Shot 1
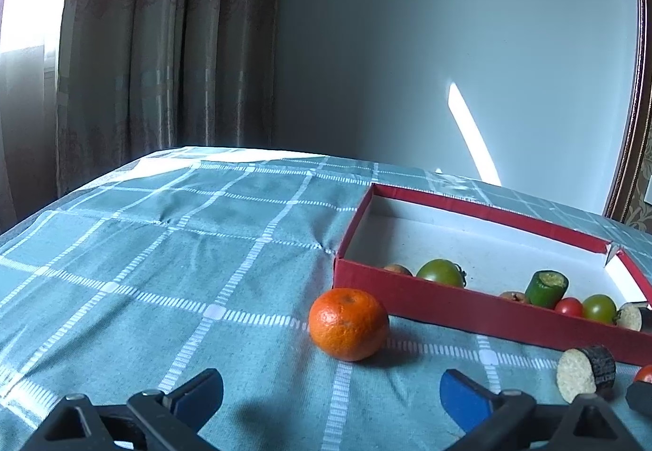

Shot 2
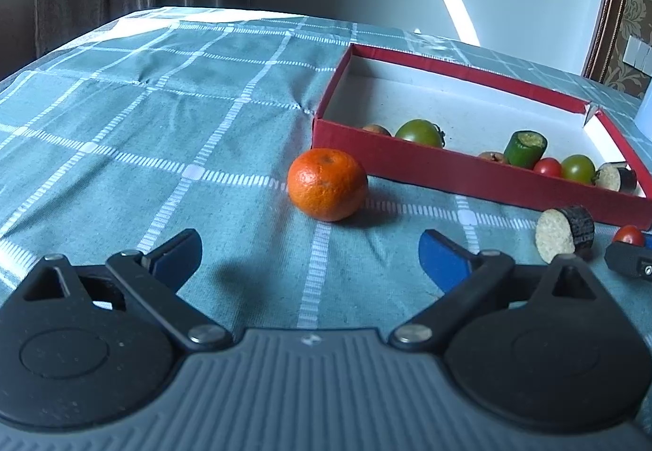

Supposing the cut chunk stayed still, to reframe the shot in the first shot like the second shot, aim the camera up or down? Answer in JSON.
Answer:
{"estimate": "down"}
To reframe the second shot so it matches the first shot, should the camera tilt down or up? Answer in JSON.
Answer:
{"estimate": "up"}
